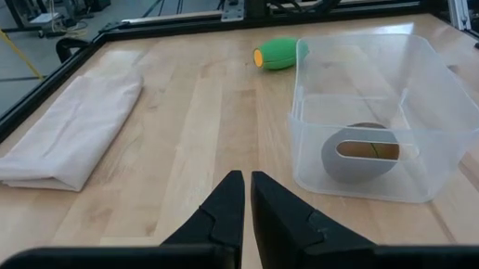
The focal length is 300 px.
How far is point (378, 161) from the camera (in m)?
0.24
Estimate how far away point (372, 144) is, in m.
0.25
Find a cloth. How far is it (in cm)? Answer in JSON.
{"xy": [50, 160], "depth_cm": 33.3}
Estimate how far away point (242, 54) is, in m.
0.55
